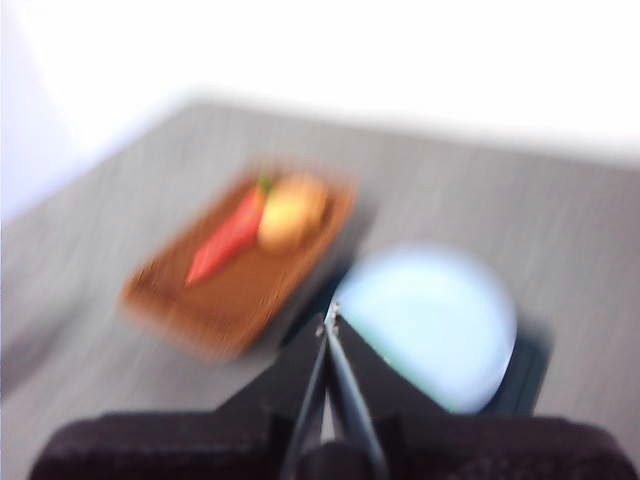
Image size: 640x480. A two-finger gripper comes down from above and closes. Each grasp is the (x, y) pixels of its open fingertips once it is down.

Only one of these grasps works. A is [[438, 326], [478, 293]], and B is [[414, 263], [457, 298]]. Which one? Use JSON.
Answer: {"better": "A", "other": "finger_hits_object"}

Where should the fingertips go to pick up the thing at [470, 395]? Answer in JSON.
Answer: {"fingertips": [[436, 317], [469, 288]]}

